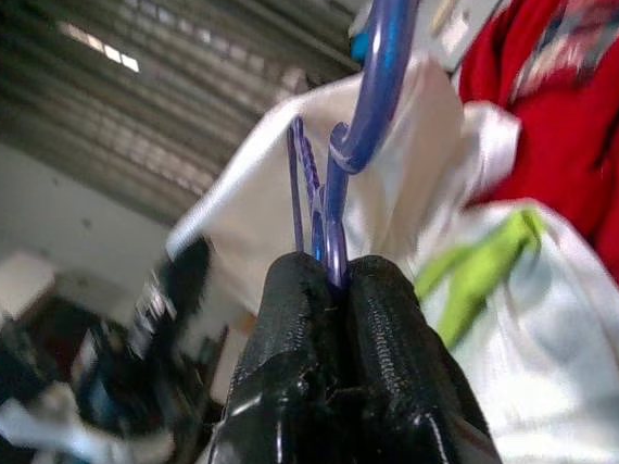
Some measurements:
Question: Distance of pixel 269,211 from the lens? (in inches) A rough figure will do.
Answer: 10 inches

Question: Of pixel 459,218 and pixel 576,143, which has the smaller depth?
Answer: pixel 576,143

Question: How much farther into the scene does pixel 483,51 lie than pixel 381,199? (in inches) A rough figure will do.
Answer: 4 inches

